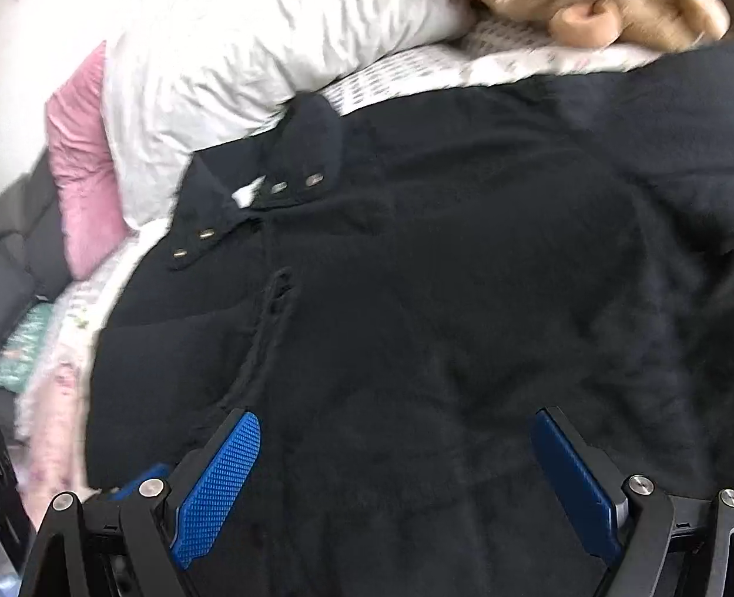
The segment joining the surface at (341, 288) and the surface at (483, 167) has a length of 12 cm.
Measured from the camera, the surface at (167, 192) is 62 cm away.
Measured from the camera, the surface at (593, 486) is 6 cm away.
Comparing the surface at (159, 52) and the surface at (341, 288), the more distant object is the surface at (159, 52).
